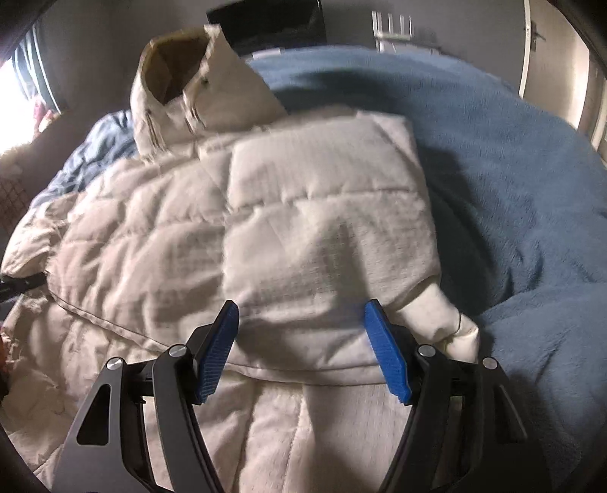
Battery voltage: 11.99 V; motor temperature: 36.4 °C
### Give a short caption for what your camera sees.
Gripper reaching toward a puffy cream jacket

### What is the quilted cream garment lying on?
A blue cloth or blanket

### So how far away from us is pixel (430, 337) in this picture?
9.5 cm.

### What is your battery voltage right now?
Your battery voltage is 11.99 V.

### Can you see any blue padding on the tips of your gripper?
Yes, both of your gripper's fingertips have blue pads.

